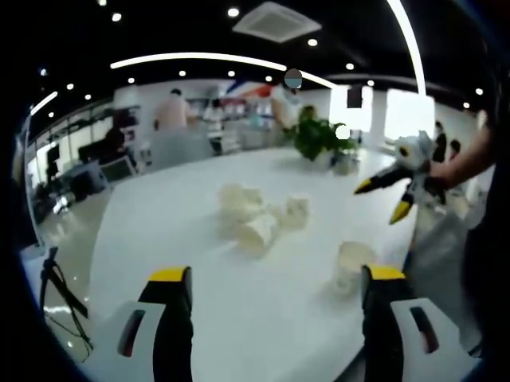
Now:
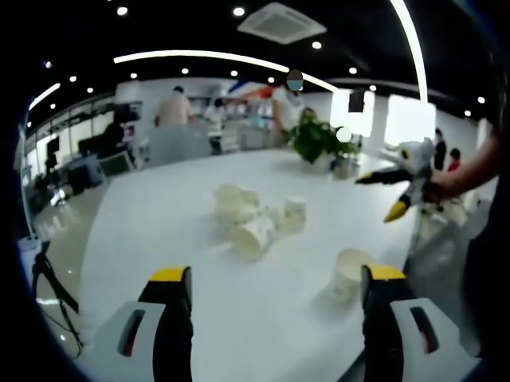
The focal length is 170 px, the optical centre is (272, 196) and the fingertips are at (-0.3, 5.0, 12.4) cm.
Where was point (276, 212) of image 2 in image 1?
[278, 209]
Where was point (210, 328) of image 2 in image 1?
[216, 325]
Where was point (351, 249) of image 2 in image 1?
[352, 242]
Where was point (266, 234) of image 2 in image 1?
[270, 231]
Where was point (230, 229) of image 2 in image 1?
[234, 228]
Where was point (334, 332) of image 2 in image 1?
[337, 326]
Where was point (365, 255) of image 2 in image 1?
[366, 248]
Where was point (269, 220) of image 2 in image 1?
[272, 217]
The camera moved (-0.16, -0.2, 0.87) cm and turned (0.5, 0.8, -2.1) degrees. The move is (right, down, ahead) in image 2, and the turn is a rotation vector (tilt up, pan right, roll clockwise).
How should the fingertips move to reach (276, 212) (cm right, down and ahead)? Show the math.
In image 1: (278, 209)
Lens distortion: small
Corrected for the turn = (278, 209) rotated by (-0.5, -0.8, 2.1) degrees = (275, 211)
Disparity in x = 275 − 276 = -1 px, too small to triangulate
Depth by eye ≈ 38.6 cm
Right of the camera ≈ 0.7 cm
Down from the camera ≈ 3.8 cm
Offset = (right, down, depth) − fingertips = (0.7, 3.8, 38.6) − (-0.3, 5.0, 12.4) = (1.0, -1.2, 26.2) cm
If I closed now, would that point be between the fingertips? no
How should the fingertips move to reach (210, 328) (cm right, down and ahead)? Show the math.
In image 1: (216, 325)
Lens distortion: too large to triangulate
Depth by eye ≈ 18.2 cm
Right of the camera ≈ -9.2 cm
Down from the camera ≈ 19.6 cm
Offset = (right, down, depth) − fingertips = (-9.2, 19.6, 18.2) − (-0.3, 5.0, 12.4) = (-8.9, 14.6, 5.8) cm
If I closed now, would that point be between the fingertips? no
